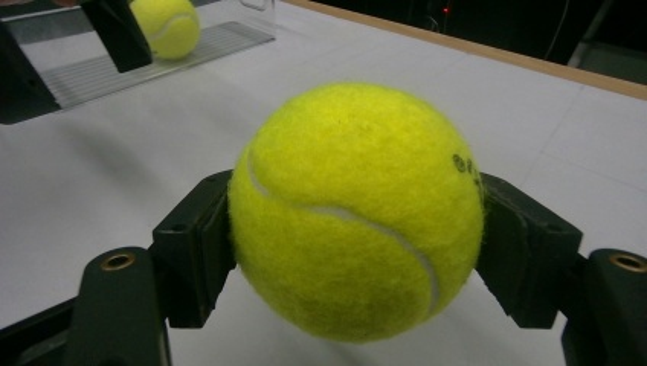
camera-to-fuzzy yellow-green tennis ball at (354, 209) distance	5.0 centimeters
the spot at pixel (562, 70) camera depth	38.7 centimeters
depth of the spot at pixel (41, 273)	16.1 centimeters
